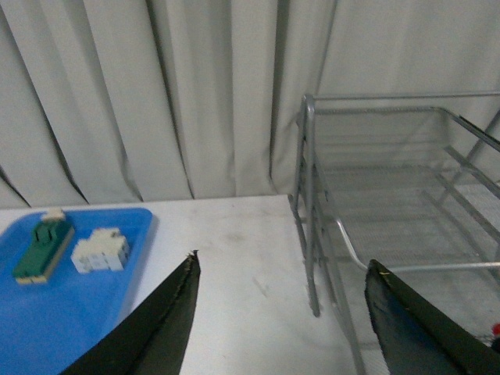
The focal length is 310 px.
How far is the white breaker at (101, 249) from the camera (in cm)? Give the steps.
Actual size ≈ 8.5 cm
Edges: (73, 252), (128, 247)
Size in pixels = √((128 − 73)² + (252 − 247)²) = 55 px
Distance from the camera = focal length × actual size / size in pixels = 310 × 8.5 / 55 = 47.9 cm
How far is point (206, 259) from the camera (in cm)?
52.6
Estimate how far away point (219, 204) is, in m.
0.653
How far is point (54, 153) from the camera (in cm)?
56.3
